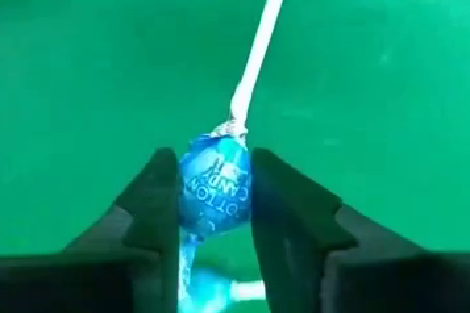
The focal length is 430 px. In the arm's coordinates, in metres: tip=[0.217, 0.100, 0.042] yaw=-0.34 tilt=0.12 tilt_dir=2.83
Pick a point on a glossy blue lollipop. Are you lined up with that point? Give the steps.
Glossy blue lollipop: at (215, 184)
Where the gripper would land: (225, 168)
Offset right in the image ~ -0.002 m
Offset up in the image ~ 0.007 m, ignoring height (the point only appears below the landing spot because of the viewpoint)
Image right, in the arm's axes = (cos(yaw), sin(yaw)) = (cos(-0.34), sin(-0.34)) = (0.943, -0.333)
Image up, in the arm's axes = (-sin(yaw), cos(yaw)) = (0.333, 0.943)
Move = offset right * image right + offset up * image up = -0.002 * (0.943, -0.333) + 0.007 * (0.333, 0.943) = (0.000, 0.007) m
Target = tip + move = (0.217, 0.100) + (0.000, 0.007) = (0.217, 0.107) m
Length of the move = sqrt(0.000**2 + 0.007**2) = 0.007 m
Lined up (within 0.02 m)? 0.007 < 0.02, so yes
